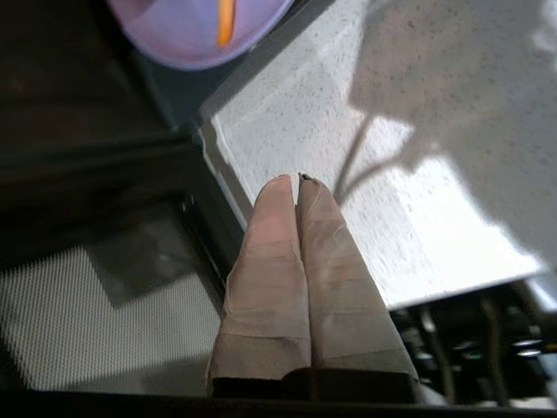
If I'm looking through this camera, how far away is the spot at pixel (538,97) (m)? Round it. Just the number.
0.22
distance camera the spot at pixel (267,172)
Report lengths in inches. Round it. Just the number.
13
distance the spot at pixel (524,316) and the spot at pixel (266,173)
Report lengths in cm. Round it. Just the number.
77
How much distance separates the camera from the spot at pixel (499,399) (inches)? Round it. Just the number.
32
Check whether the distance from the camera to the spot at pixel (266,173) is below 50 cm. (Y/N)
Y
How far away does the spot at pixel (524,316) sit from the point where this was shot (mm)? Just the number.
827
